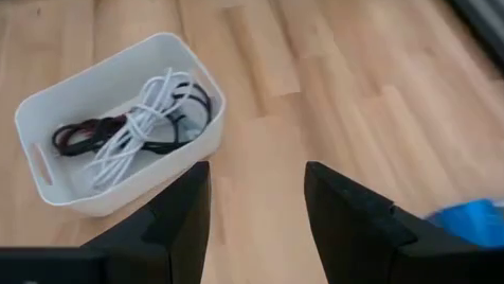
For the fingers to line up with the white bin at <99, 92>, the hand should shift 17.4 cm to the left.
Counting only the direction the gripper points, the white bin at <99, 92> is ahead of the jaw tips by 30.9 cm.
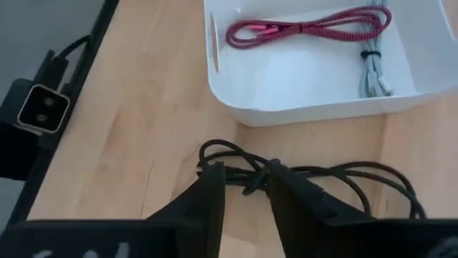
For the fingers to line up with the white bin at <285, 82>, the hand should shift 4.9 cm to the right.
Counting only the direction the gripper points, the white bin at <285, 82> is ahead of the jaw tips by 14.8 cm.
